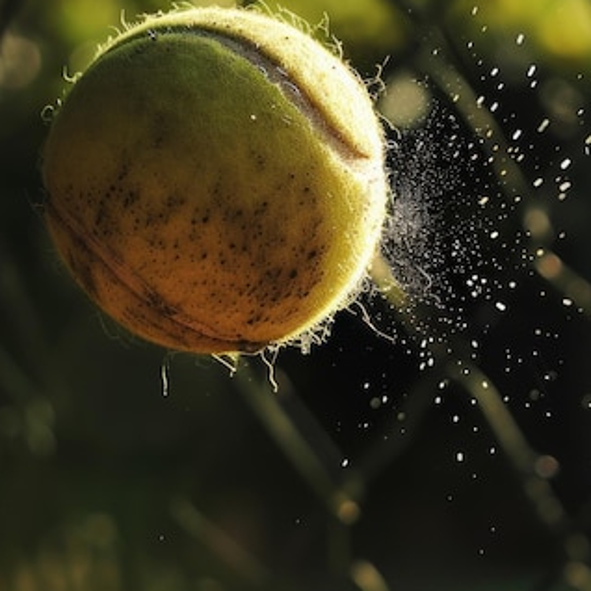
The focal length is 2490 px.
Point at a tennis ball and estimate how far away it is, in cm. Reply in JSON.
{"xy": [218, 179], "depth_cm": 46.0}
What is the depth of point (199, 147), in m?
0.459
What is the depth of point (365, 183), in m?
0.491
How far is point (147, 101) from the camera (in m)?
0.462
